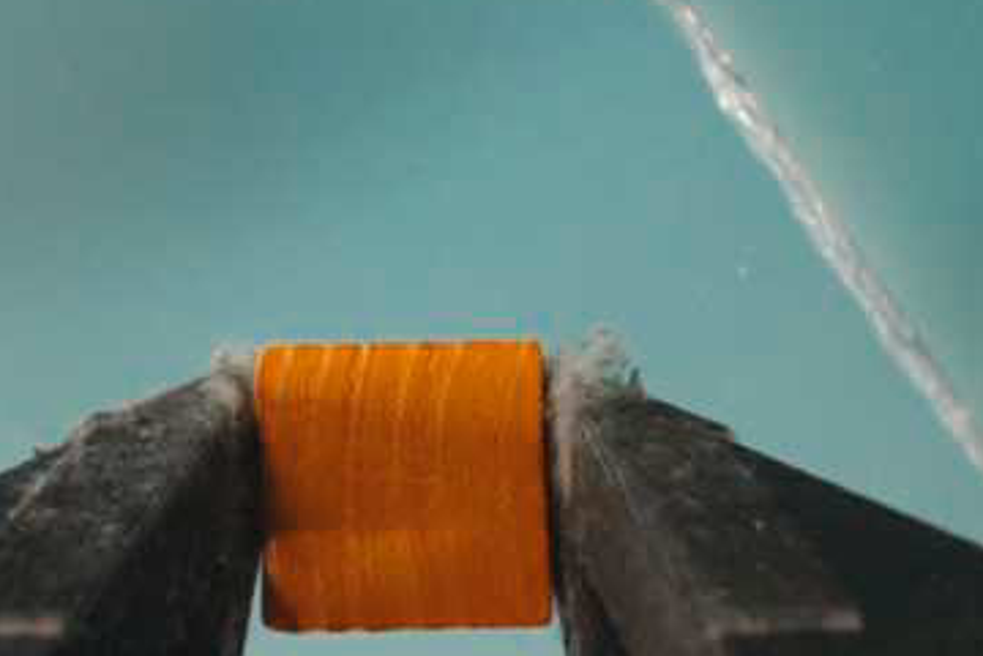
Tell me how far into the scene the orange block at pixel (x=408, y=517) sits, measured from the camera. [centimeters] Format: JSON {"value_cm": 13.7}
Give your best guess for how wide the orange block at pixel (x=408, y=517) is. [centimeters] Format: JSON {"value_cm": 2.2}
